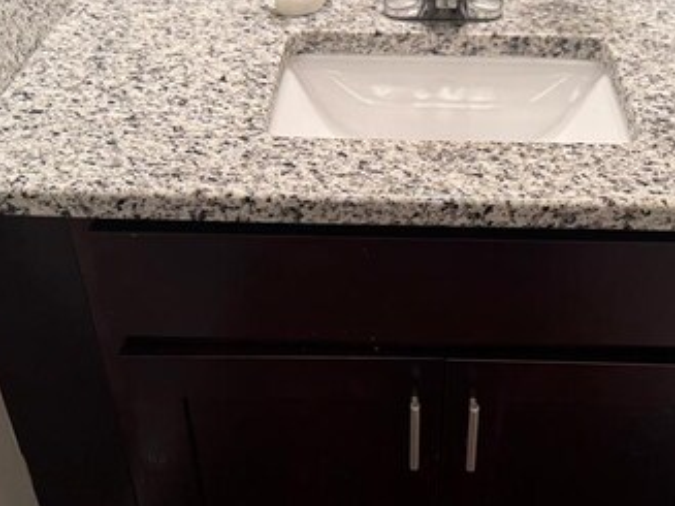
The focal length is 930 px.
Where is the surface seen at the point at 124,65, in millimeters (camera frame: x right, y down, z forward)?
(-228, -202, 1030)

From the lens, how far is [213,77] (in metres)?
1.00

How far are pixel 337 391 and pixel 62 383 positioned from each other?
0.29 meters

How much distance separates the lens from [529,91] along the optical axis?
1118 millimetres

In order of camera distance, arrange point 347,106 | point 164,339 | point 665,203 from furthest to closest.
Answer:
point 347,106
point 164,339
point 665,203

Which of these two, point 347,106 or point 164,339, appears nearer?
point 164,339

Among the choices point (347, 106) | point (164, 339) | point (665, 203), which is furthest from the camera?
point (347, 106)

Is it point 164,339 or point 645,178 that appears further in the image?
point 164,339

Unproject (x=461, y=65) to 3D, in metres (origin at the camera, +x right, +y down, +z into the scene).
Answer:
(0.15, -0.23, 1.11)

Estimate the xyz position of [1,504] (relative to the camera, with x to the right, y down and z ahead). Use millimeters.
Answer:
(-366, 276, 1040)

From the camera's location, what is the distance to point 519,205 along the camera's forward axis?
2.60 ft

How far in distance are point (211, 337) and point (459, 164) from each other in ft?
1.00

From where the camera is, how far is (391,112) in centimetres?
114

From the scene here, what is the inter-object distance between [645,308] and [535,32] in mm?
380

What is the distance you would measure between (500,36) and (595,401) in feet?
1.43

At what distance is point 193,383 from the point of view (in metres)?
0.98

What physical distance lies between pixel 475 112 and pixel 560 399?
37 cm

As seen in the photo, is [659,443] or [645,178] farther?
[659,443]

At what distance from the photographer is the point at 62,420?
1042 millimetres

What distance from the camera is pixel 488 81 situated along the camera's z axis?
112cm

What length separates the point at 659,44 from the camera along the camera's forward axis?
1.05 m

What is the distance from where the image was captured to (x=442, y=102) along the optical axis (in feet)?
3.73

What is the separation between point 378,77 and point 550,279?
1.28 feet
